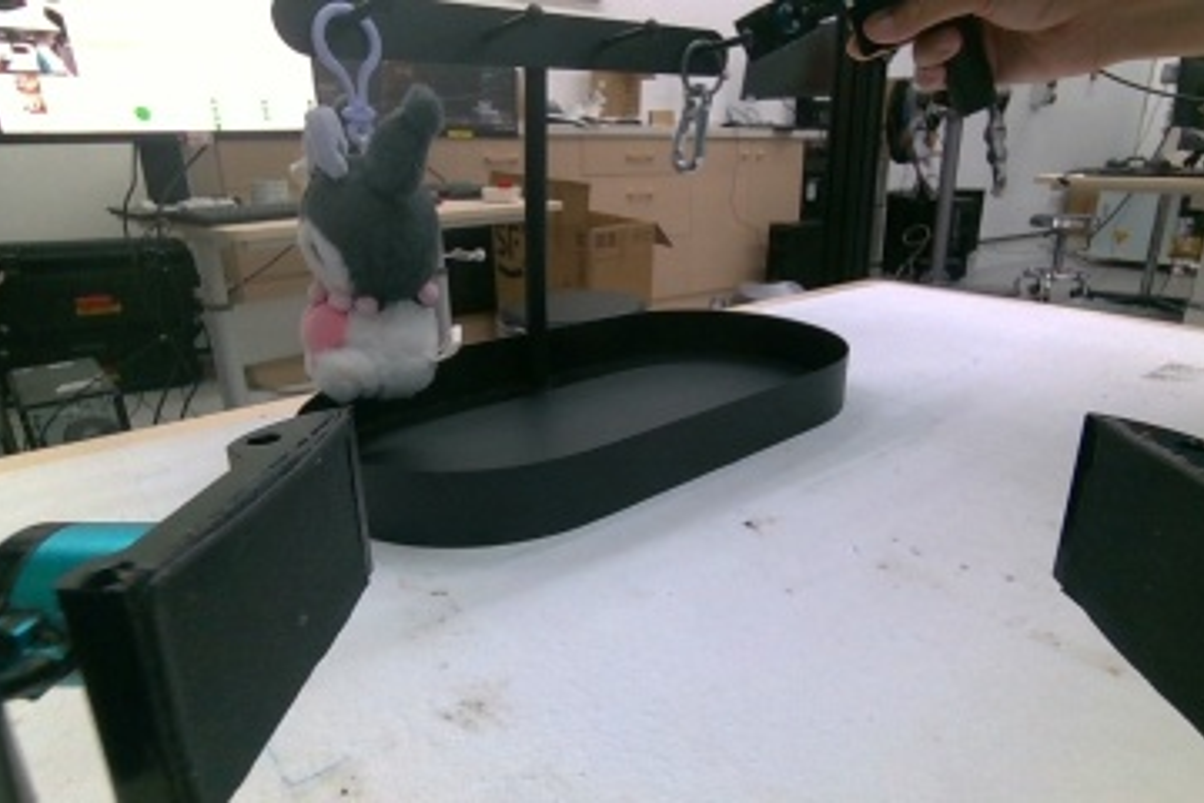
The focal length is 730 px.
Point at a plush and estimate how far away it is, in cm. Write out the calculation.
Pixel: (376, 326)
Opposite edges: (368, 145), (383, 395)
Size in pixels = √((383 − 368)² + (395 − 145)²) = 250 px
True size ≈ 10.2 cm
Distance = focal length × true size ÷ size in pixels = 730 × 10.2 ÷ 250 = 29.8 cm
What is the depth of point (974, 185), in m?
4.051
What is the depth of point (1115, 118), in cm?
416.8
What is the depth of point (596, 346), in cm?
45.4
